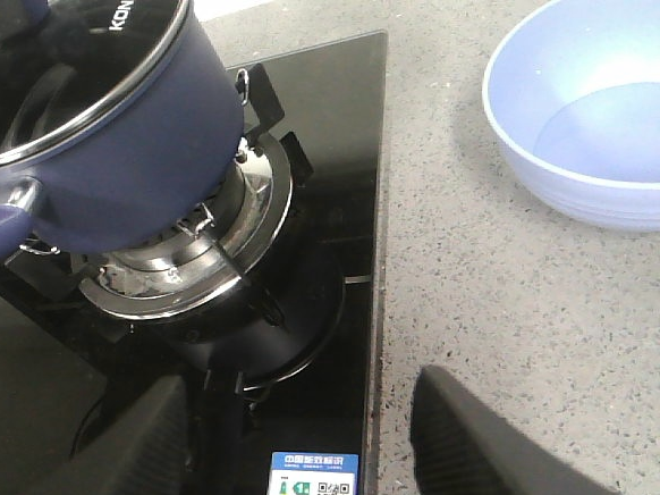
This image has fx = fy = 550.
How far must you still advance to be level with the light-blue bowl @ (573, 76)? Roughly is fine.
10 in.
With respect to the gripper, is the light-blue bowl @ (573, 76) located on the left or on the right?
Right.
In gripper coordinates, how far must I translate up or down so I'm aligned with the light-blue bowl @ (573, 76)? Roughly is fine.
Up 2 in.
